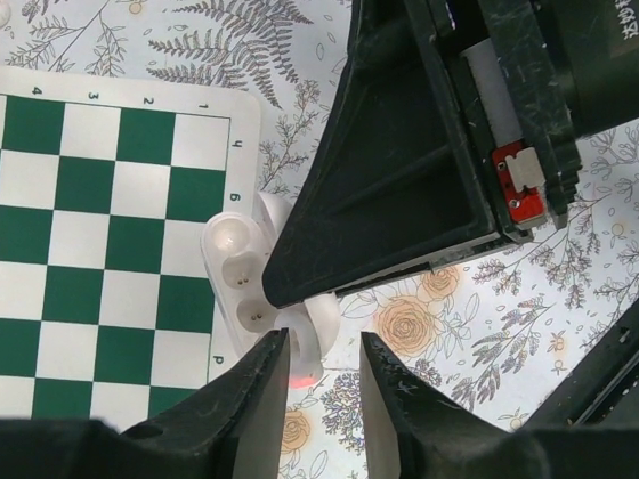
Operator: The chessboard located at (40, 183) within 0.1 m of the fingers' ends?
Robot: nope
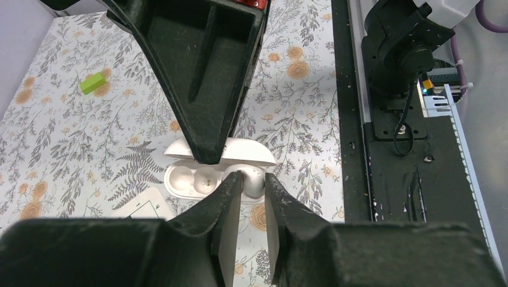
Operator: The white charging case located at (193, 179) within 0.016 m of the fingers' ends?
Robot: nope
